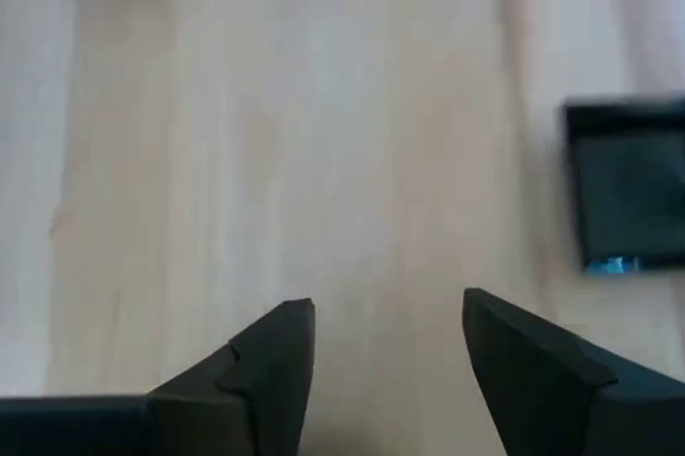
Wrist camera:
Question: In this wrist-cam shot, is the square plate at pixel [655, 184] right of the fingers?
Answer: yes

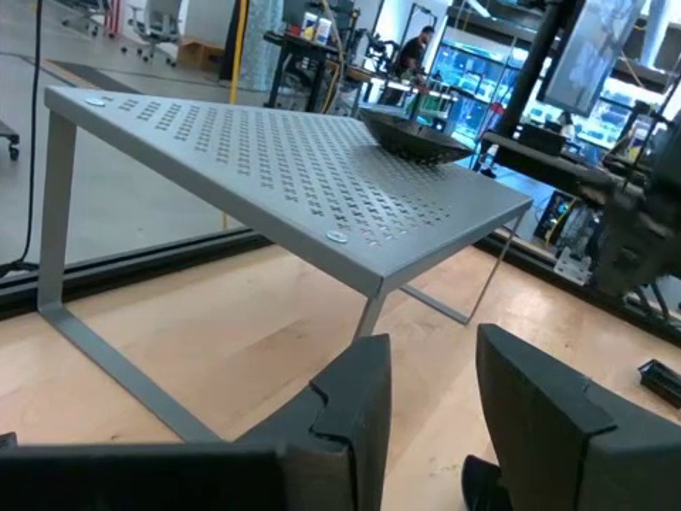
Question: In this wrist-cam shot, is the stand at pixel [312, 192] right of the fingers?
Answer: no

